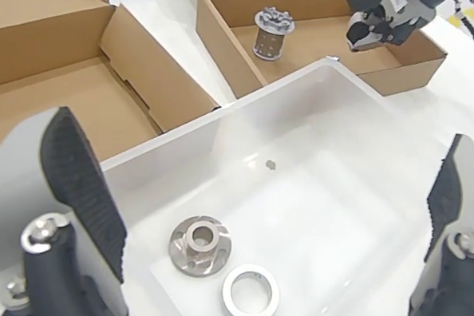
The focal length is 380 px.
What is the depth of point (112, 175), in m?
0.296
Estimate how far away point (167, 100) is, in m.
0.412
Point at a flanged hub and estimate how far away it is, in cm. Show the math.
Location: (198, 243)
Edge pixels: (190, 276), (210, 216)
Span in pixels = sqrt((210 - 190)**2 + (276 - 216)**2) = 63 px
True span ~ 5.5 cm
Distance = focal length * true span / span in pixels = 380 * 5.5 / 63 = 33.2 cm
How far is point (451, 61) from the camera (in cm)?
67.0
